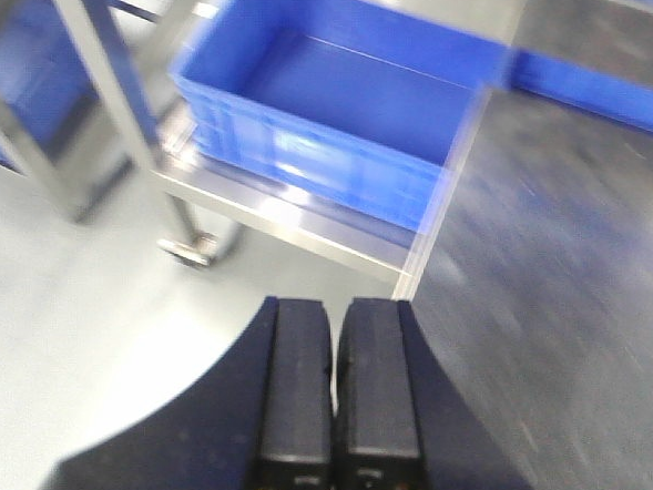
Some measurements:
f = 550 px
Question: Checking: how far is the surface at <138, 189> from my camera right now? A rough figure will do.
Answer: The camera is 1.31 m from the surface at <138, 189>.

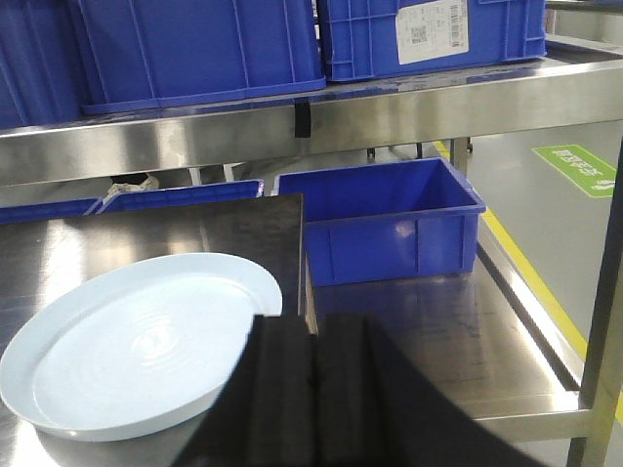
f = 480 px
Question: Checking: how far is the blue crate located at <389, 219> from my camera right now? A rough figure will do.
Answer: The camera is 1.06 m from the blue crate located at <389, 219>.

